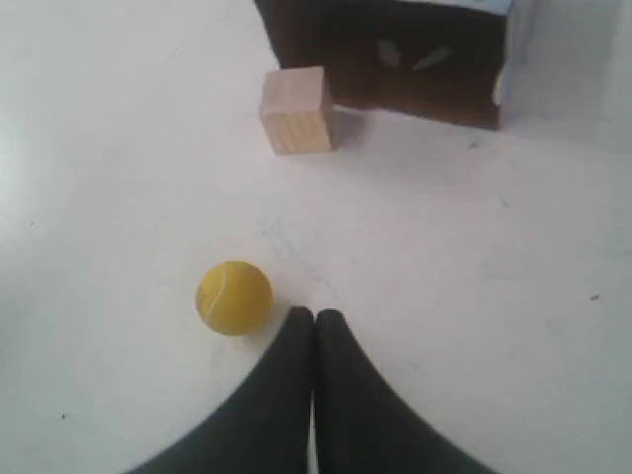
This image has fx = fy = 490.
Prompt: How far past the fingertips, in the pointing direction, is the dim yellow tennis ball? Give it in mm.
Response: The along-axis distance from the fingertips to the dim yellow tennis ball works out to 212mm.

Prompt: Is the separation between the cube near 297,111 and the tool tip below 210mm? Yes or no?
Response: no

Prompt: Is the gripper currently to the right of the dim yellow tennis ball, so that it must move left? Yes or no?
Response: yes

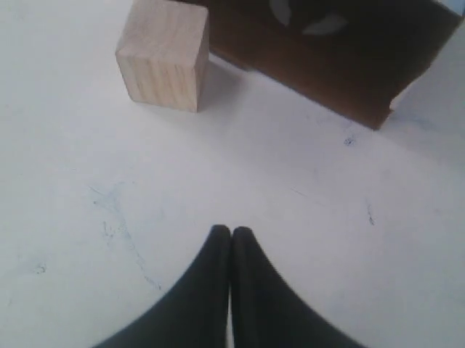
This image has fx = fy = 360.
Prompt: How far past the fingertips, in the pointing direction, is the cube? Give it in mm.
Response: The along-axis distance from the fingertips to the cube works out to 176mm.

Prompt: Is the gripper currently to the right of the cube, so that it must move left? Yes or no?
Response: yes

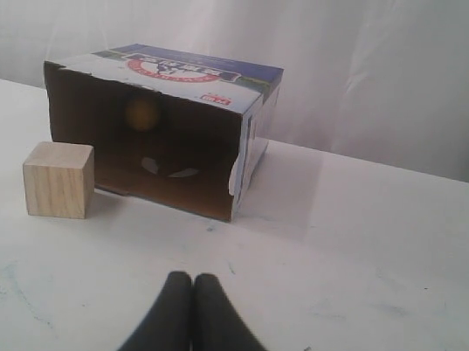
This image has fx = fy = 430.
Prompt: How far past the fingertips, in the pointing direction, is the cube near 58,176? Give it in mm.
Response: The along-axis distance from the fingertips to the cube near 58,176 works out to 318mm.

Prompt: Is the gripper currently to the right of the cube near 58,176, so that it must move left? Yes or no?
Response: yes

